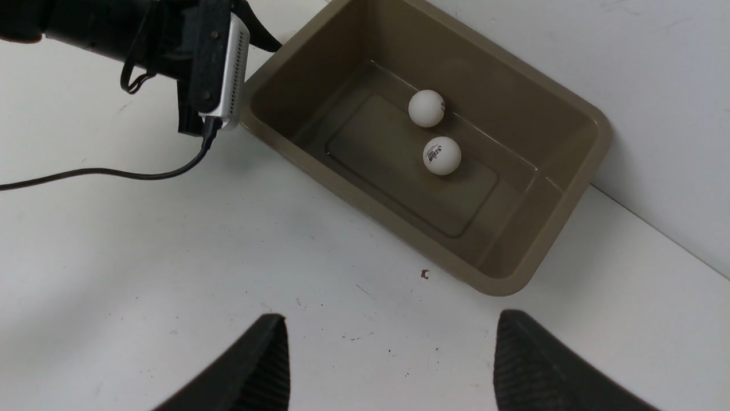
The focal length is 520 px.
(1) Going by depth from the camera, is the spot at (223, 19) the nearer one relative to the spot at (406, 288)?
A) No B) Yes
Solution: B
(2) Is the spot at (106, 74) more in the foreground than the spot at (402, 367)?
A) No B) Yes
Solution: A
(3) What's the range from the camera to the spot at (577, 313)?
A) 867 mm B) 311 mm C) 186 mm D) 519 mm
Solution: D
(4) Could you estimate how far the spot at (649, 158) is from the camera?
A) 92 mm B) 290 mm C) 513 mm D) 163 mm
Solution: C
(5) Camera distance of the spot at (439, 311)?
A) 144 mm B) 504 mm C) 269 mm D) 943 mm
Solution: B
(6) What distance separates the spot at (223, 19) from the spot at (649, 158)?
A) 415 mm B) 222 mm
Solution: A
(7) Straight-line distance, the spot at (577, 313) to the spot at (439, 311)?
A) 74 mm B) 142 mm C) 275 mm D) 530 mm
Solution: B
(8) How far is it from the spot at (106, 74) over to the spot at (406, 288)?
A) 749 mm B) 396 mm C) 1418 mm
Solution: B
